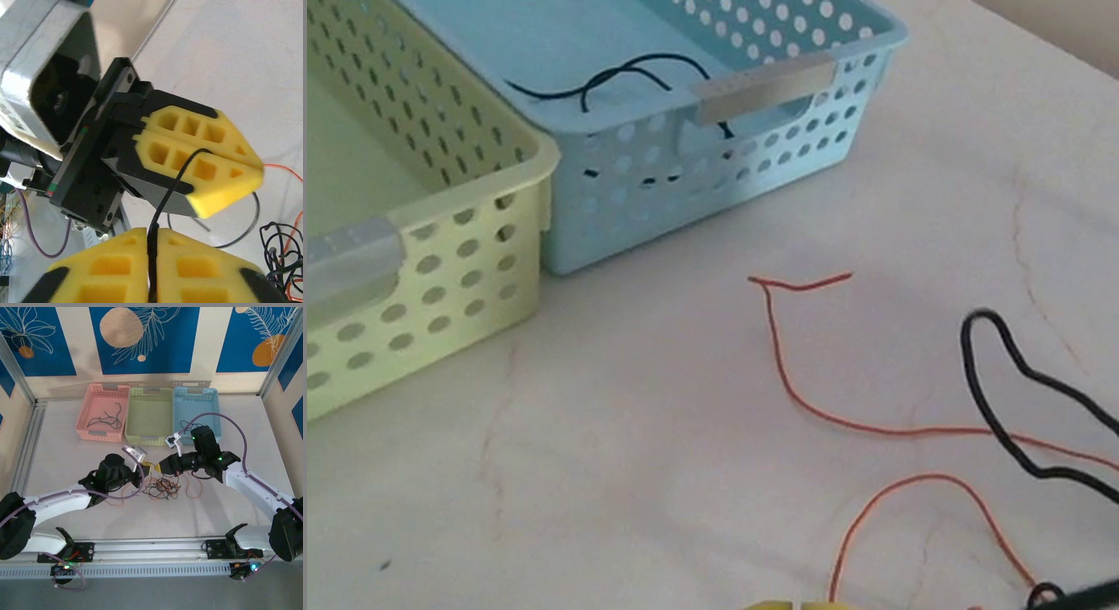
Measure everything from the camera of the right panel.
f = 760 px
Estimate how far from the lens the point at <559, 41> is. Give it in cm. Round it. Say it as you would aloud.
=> Forty-seven centimetres
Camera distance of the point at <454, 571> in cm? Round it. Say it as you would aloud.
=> Twenty-five centimetres
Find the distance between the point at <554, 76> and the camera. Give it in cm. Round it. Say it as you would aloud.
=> Forty-five centimetres
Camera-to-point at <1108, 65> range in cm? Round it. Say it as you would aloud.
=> Sixty centimetres
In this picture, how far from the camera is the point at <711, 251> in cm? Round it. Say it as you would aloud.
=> Thirty-seven centimetres
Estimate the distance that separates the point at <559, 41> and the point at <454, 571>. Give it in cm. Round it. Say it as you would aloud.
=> Thirty-three centimetres
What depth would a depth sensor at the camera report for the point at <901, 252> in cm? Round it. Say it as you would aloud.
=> Thirty-nine centimetres
